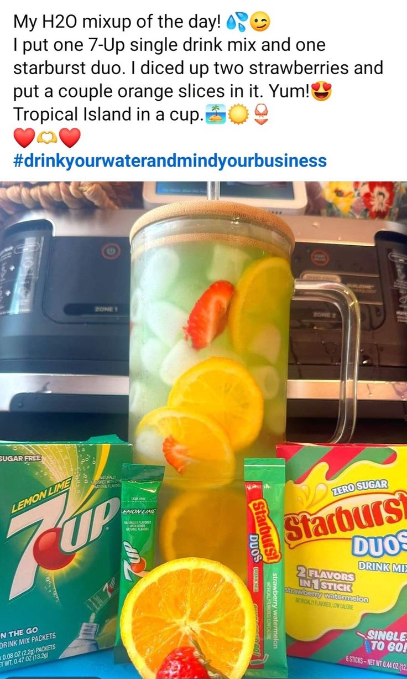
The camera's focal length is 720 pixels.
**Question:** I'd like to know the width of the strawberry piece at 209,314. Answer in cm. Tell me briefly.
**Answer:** Approximately 2.2 cm.

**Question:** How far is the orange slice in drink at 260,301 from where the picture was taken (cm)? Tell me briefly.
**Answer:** 44.5 cm from the camera.

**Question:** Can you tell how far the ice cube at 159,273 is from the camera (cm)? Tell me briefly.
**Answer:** The depth is 45.2 cm.

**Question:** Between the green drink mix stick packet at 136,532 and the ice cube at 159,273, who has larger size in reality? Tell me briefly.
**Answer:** I think the green drink mix stick packet.

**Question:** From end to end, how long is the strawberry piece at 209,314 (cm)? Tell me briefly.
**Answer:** Estimated 4.5 cm.

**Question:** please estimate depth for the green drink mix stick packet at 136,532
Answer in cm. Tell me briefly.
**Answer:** Depth: 39.5 cm.

